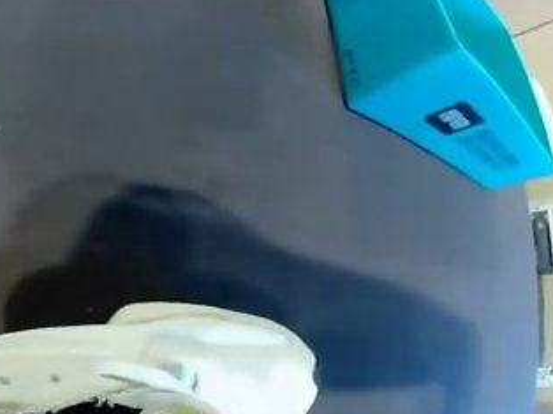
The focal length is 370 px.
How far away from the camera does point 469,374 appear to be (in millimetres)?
419

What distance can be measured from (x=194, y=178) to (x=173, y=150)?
24 millimetres

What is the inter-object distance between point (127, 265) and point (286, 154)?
0.515ft

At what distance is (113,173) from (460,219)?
1.446 ft

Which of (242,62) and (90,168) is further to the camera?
(242,62)

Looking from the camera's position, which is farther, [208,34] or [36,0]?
[208,34]

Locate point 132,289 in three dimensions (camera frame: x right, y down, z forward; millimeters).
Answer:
(-85, 48, 204)

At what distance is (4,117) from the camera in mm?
182

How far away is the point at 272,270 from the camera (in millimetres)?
267

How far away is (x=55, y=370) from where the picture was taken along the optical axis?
0.111 metres

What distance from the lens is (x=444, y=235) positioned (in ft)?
1.420

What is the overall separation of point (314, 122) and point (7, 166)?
0.827 feet

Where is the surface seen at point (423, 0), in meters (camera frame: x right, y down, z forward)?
(0.142, -0.200, 0.293)

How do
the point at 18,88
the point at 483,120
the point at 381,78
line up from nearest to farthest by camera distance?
the point at 18,88 < the point at 381,78 < the point at 483,120

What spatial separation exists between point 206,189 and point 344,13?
29.0 centimetres

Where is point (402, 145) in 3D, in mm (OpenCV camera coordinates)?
(149, -77, 420)

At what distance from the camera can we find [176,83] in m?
0.262

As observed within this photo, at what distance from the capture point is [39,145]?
193 millimetres

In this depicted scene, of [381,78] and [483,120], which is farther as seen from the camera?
[483,120]

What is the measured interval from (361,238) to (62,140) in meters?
0.257

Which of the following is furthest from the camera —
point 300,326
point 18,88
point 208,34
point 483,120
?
point 483,120

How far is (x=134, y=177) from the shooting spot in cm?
22.4

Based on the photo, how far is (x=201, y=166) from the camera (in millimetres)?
255
